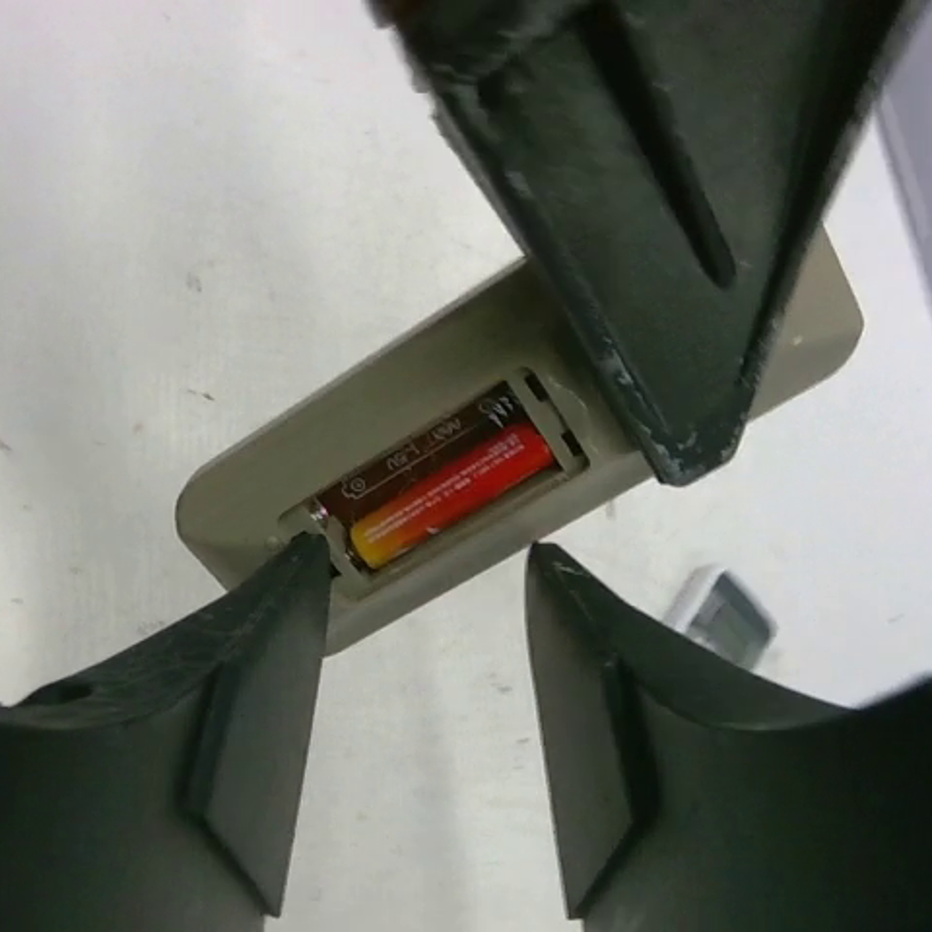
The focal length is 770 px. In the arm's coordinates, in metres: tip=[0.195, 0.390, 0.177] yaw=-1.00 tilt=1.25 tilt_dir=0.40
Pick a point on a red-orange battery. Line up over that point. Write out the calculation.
Red-orange battery: at (513, 455)
Where the gripper would land: (423, 559)
Gap right in the image ≈ 0.007 m
Gap up in the image ≈ 0.016 m
Image right, in the arm's axes = (cos(yaw), sin(yaw)) = (cos(-1.00), sin(-1.00)) = (0.540, -0.841)
Image up, in the arm's axes = (-sin(yaw), cos(yaw)) = (0.841, 0.540)
Move = gap right × image right + gap up × image up = 0.007 × (0.540, -0.841) + 0.016 × (0.841, 0.540) = (0.017, 0.003) m
Target = tip + move = (0.195, 0.390) + (0.017, 0.003) = (0.212, 0.393) m
Length of the move = √(0.017² + 0.003²) = 0.017 m
Lined up before moving (within 0.02 m)? 0.017 < 0.02, so yes
